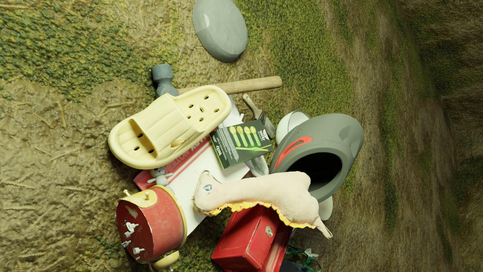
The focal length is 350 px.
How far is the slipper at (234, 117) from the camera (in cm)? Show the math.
Opposite edges: (229, 95), (267, 174)
True size across the view ≈ 21.3 cm
Size in the image = √((267 − 229)² + (174 − 95)²) = 88 px
Depth = focal length × true size / size in the image = 350 × 21.3 / 88 = 84.7 cm
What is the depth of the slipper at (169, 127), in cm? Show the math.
Opposite edges: (118, 159), (224, 91)
True size across the view ≈ 23.4 cm
Size in the image = √((224 − 118)² + (159 − 91)²) = 126 px
Depth = focal length × true size / size in the image = 350 × 23.4 / 126 = 65.0 cm
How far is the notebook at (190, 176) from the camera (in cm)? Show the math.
Opposite edges: (249, 169), (187, 233)
True size across the view ≈ 18.0 cm
Size in the image = √((249 − 187)² + (233 − 169)²) = 89 px
Depth = focal length × true size / size in the image = 350 × 18.0 / 89 = 70.8 cm
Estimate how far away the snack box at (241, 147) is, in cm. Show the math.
Opposite edges: (215, 150), (266, 133)
True size across the view ≈ 11.9 cm
Size in the image = √((266 − 215)² + (150 − 133)²) = 54 px
Depth = focal length × true size / size in the image = 350 × 11.9 / 54 = 77.1 cm
